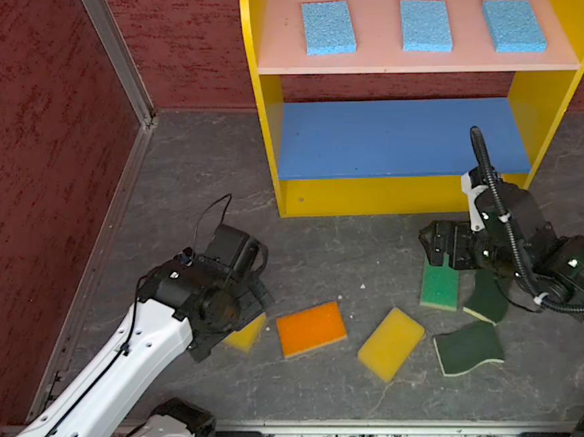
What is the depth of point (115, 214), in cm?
110.0
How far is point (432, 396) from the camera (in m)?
0.824
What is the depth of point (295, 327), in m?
0.879
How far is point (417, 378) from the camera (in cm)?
84.2
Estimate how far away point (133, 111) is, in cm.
124.1
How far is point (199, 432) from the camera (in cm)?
65.7
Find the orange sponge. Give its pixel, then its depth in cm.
(301, 332), 87.5 cm
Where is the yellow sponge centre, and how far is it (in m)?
(387, 352), 0.855 m
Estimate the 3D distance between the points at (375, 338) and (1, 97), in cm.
72.9
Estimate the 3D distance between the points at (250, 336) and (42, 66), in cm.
60.8
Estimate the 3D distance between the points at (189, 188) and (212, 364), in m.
0.398
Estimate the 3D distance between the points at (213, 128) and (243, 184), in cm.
20.0
